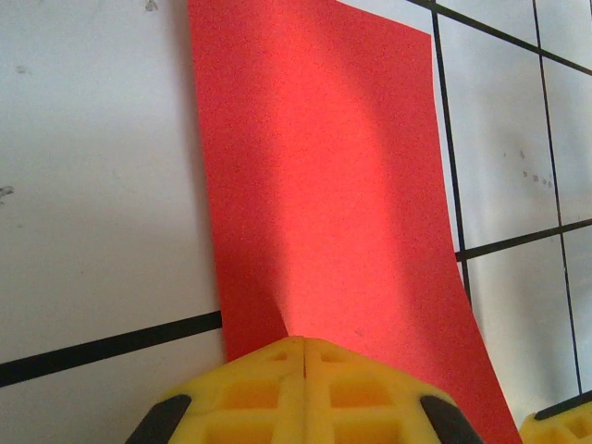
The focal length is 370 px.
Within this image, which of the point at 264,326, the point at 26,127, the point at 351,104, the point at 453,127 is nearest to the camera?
the point at 26,127

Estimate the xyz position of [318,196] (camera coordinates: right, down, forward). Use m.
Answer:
(0.007, -0.008, 0.104)

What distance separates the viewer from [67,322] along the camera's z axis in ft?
0.224

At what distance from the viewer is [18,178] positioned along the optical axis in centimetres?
6.5

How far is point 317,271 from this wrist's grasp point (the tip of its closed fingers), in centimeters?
2.3

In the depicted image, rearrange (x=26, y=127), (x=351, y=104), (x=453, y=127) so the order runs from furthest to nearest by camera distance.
1. (x=453, y=127)
2. (x=351, y=104)
3. (x=26, y=127)

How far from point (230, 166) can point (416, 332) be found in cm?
8.5

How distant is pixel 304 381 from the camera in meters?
0.069

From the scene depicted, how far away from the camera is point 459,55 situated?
153 mm

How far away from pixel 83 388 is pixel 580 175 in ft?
0.900

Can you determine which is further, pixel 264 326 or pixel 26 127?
pixel 264 326

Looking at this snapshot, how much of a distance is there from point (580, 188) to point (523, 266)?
0.094 metres

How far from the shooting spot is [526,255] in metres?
0.176

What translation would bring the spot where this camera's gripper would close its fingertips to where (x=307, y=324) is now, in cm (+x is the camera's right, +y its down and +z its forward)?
(0.2, -0.7, 0.5)

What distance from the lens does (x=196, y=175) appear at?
84mm

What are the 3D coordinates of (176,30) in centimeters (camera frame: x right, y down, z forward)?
(-2.7, -4.5, 8.4)

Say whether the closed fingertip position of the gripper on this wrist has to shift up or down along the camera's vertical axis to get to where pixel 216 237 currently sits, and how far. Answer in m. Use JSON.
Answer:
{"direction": "up", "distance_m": 0.031}

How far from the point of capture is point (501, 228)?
164 millimetres

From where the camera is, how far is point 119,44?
7.7 centimetres

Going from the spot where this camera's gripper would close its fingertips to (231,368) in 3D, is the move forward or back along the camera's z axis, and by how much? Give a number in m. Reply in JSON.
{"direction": "back", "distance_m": 0.020}

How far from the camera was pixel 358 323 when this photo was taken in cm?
10.9

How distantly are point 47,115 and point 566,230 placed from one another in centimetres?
24.5

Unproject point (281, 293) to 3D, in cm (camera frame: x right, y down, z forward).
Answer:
(-0.3, 1.8, 9.5)

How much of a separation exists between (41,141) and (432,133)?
123 millimetres

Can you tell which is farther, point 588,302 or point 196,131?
point 588,302

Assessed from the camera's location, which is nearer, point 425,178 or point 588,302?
point 425,178
